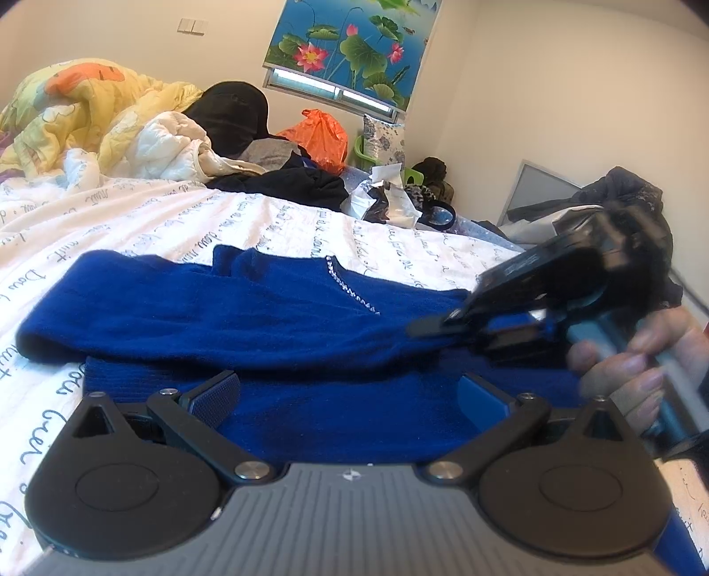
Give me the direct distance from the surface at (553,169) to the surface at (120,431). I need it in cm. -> 266.0
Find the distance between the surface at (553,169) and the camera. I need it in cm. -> 197.7
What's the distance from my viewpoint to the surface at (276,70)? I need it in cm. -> 179.5
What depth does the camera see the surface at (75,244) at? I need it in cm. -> 25.0
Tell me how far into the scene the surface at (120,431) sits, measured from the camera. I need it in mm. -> 64
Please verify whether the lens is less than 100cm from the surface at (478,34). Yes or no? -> No.
